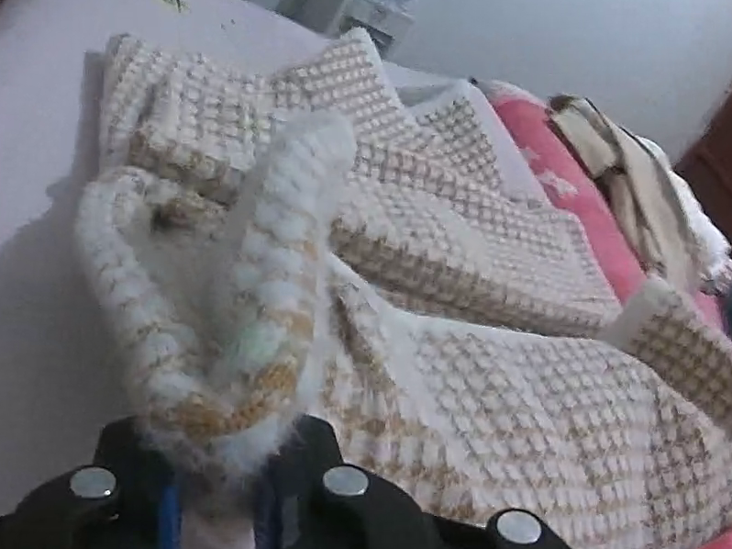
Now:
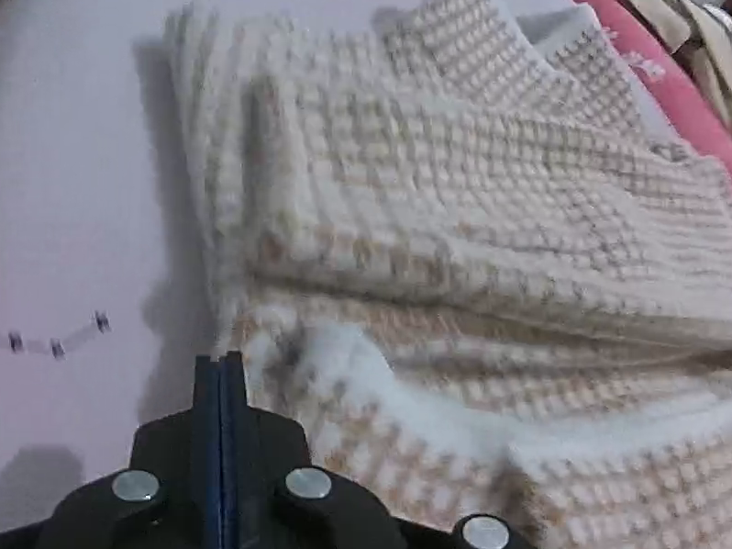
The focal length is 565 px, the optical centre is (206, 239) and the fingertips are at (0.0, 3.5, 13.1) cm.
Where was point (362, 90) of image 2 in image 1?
[231, 98]
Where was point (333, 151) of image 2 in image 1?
[198, 126]
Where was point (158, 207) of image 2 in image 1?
[73, 157]
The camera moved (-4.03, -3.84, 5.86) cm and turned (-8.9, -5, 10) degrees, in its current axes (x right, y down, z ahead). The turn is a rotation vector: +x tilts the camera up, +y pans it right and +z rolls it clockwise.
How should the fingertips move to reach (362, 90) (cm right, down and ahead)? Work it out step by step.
In image 1: (231, 98)
Lens distortion: too large to triangulate
Depth by eye ≈ 24.6 cm
Right of the camera ≈ 7.2 cm
Down from the camera ≈ -6.8 cm
Offset = (right, down, depth) − fingertips = (7.2, -6.8, 24.6) − (0.0, 3.5, 13.1) = (7.2, -10.3, 11.5) cm
Between the fingers? no
